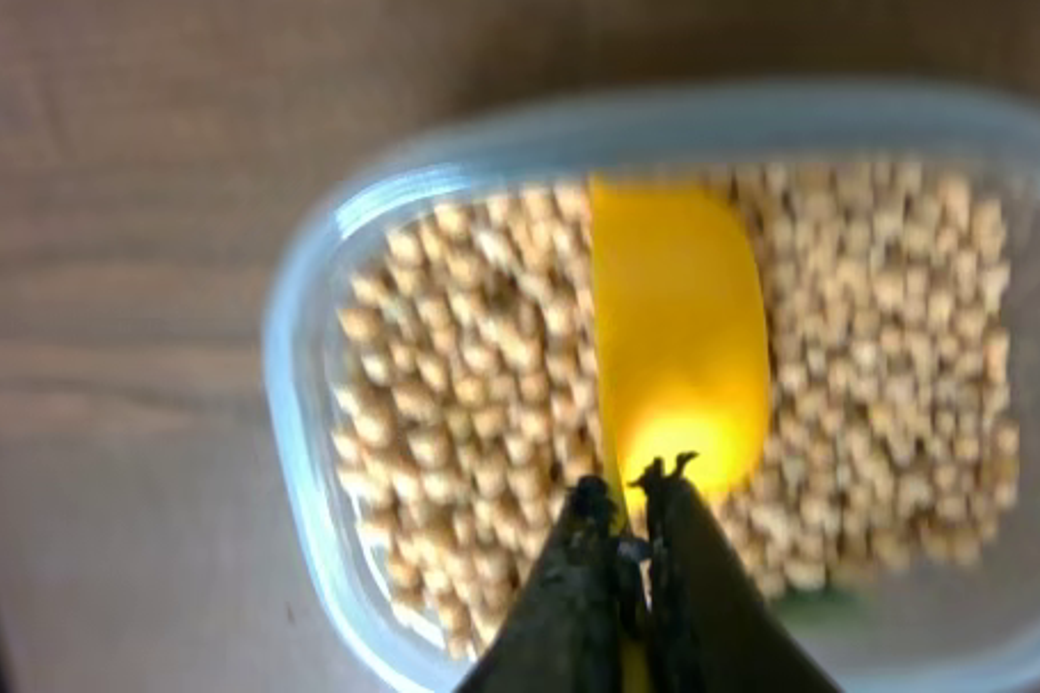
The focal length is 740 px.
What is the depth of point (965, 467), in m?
0.163
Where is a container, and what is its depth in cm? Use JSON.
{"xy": [986, 627], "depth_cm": 14.7}
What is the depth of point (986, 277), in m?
0.156
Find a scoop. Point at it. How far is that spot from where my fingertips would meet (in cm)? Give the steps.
Where the fingertips would meet: at (608, 550), depth: about 9.5 cm
Scoop: at (675, 277), depth: about 13.1 cm
Forward = object depth - fingertip depth = 13.1 - 9.5 = 3.6 cm
Right of the fingertips: about 1.2 cm
Down from the fingertips: about -3.5 cm
Distance = sqrt(forward^2 + right^2 + down^2) = sqrt(3.6^2 + 1.2^2 + (-3.5)^2) = 5.2 cm
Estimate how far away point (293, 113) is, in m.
0.193
